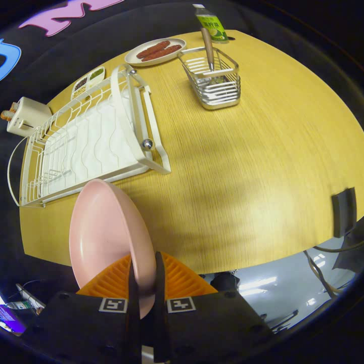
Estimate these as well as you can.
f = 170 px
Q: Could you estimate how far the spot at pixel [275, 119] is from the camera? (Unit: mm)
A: That's 227 millimetres.
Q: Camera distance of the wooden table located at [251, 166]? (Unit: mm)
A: Roughly 228 millimetres from the viewpoint.
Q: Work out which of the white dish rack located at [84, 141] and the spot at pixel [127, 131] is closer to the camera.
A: The spot at pixel [127, 131] is closer to the camera.
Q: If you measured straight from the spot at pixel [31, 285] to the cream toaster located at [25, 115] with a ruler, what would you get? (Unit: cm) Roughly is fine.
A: Straight line: 99 centimetres.
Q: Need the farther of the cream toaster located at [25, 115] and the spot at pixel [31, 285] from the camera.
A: The spot at pixel [31, 285] is the farther one.
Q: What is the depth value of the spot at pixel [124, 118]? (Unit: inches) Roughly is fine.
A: Looks like 6 inches.
